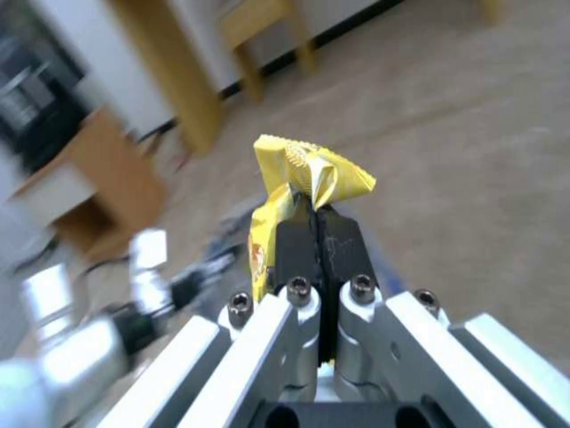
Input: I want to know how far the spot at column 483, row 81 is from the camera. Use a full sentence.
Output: From the viewpoint of this photo, the spot at column 483, row 81 is 87.0 cm away.
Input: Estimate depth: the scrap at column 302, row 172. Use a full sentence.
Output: The estimated depth of the scrap at column 302, row 172 from the camera is 13.2 cm.
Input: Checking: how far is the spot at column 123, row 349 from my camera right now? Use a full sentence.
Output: The image puts the spot at column 123, row 349 at a depth of 33.1 cm.
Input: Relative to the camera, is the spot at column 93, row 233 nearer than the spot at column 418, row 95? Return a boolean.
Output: False
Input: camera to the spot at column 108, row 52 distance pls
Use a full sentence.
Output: Seen from the camera, the spot at column 108, row 52 lies at a depth of 186.5 cm.
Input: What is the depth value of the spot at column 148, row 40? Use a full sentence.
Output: The range from the camera to the spot at column 148, row 40 is 135.2 cm.
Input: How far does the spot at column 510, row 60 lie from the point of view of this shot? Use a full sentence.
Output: From the lens, the spot at column 510, row 60 is about 86.2 cm away.
